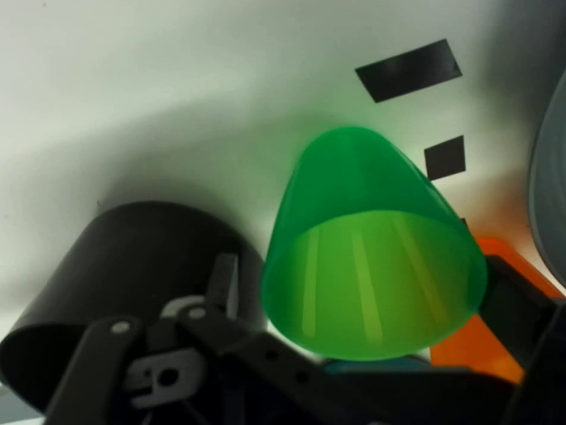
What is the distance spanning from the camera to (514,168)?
213 millimetres

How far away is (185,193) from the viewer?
22.2 cm

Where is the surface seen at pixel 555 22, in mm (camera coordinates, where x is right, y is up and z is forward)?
(104, 72, 171)

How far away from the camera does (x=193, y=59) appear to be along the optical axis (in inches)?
7.08

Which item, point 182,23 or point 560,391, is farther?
point 182,23

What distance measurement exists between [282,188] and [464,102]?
0.09 m

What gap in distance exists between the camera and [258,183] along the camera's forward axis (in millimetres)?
218

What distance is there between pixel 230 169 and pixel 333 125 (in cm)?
5.4

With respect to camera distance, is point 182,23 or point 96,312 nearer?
point 96,312

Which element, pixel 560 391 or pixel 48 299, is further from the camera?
pixel 48 299

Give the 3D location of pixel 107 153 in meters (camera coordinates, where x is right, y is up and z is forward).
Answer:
(-0.085, 0.029, 0.208)

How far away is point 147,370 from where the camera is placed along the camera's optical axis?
102 mm

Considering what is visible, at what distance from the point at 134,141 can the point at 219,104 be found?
0.05 meters

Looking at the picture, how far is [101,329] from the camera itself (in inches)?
4.07

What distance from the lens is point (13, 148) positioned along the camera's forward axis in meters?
0.21

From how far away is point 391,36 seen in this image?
0.17 metres

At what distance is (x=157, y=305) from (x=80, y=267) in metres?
0.04
